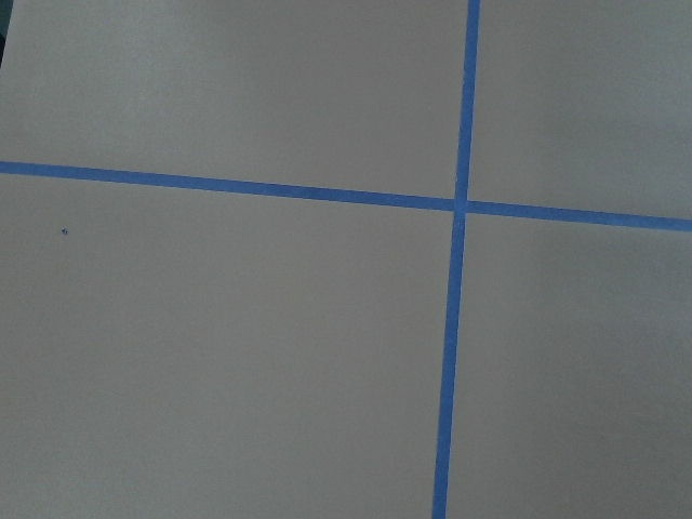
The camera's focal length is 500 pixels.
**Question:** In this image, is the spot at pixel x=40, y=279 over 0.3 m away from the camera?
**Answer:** Yes

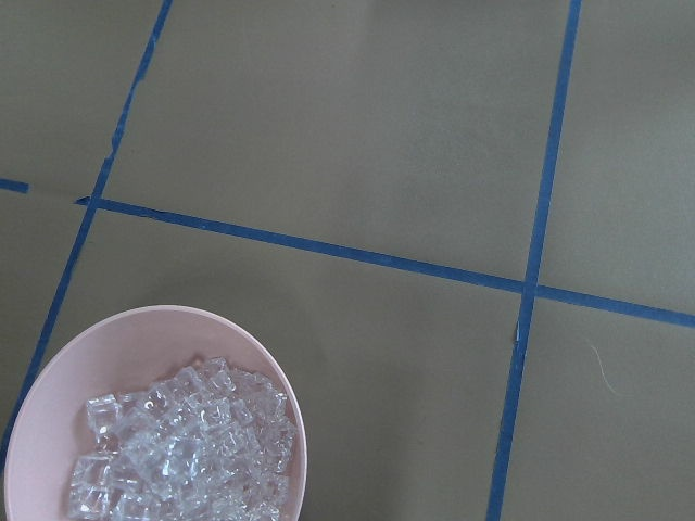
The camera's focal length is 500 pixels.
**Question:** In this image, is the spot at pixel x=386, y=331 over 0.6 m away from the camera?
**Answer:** No

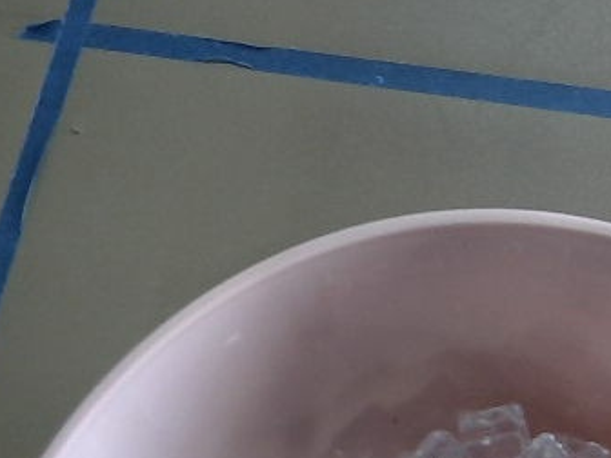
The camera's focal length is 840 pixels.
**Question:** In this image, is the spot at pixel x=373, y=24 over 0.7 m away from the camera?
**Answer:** No

